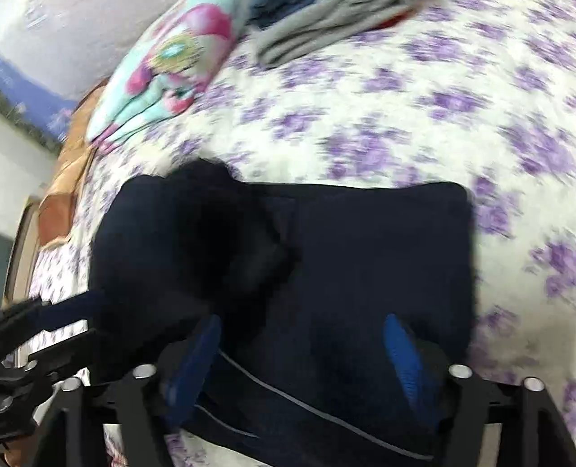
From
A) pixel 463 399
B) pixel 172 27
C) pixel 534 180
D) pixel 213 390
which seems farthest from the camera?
pixel 172 27

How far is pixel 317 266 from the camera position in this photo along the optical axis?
7.58 inches

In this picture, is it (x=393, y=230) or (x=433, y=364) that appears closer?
(x=433, y=364)

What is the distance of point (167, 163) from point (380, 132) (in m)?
0.29

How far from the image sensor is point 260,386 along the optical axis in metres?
0.18

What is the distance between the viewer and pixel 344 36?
29.0 cm

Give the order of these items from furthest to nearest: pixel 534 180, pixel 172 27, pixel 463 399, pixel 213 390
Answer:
pixel 172 27 > pixel 213 390 > pixel 534 180 > pixel 463 399

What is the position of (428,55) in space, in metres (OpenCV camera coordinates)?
(0.143, -0.188, 0.218)

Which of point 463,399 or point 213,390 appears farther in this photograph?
point 213,390

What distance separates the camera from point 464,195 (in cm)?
15.2

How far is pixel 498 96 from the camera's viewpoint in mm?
167

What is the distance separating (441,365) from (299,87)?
311 mm

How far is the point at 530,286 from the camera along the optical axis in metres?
0.12

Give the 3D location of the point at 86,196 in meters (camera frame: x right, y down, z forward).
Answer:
(-0.483, -0.093, 0.534)

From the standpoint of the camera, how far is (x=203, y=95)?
1.260 ft

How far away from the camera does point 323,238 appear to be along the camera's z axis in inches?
7.67

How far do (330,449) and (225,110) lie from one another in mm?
387

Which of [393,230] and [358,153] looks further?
[358,153]

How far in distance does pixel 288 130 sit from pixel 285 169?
1.98 inches

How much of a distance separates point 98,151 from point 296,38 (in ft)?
1.93

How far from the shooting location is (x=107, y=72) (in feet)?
2.35

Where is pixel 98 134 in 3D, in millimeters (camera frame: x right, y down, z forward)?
(-458, -241, 521)

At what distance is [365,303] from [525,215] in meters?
0.13
